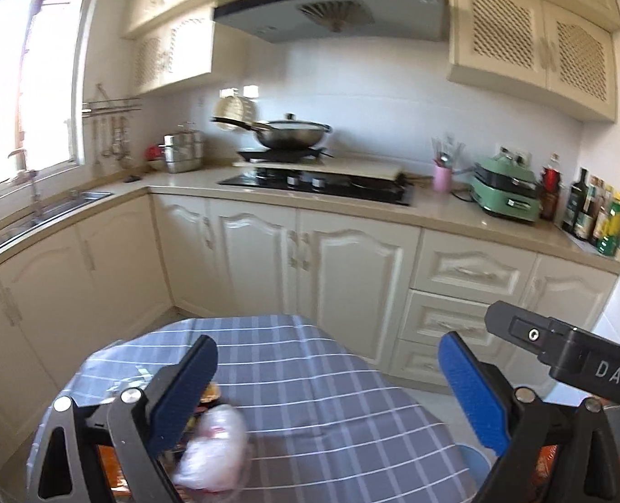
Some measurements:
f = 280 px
What's the z-distance of the tablecloth at x=324, y=363 from the camera? A rough figure will do.
around 381 millimetres
The spot at x=183, y=114 or the spot at x=362, y=127, farther from camera?
the spot at x=183, y=114
How far is it from the tablecloth at x=324, y=363 over to the spot at x=362, y=127? A rough figure will do.
around 1189 millimetres
How far into the scene is the spot at x=212, y=250, counting from the camera? A rough figure will do.
around 1171 millimetres
